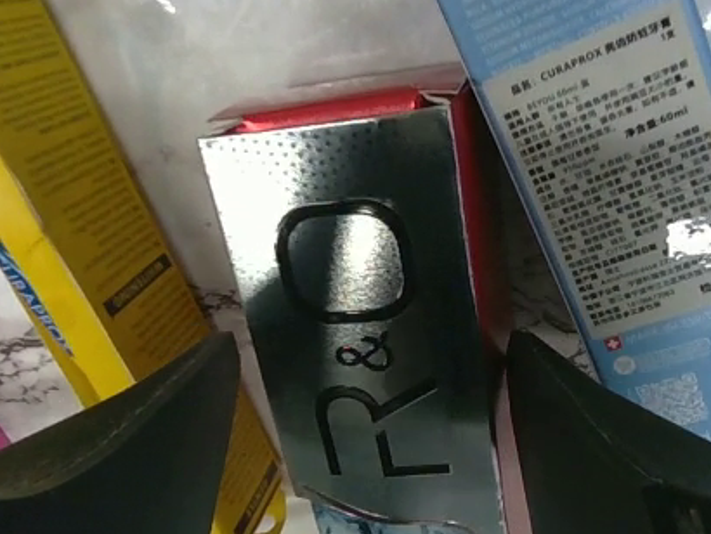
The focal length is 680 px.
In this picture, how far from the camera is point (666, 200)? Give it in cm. 11.5cm.
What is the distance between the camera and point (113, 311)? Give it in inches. 6.2in.
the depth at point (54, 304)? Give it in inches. 6.0in.
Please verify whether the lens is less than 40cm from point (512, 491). Yes.
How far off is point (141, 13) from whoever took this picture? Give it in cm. 15.7cm.
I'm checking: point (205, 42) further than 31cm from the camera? No.
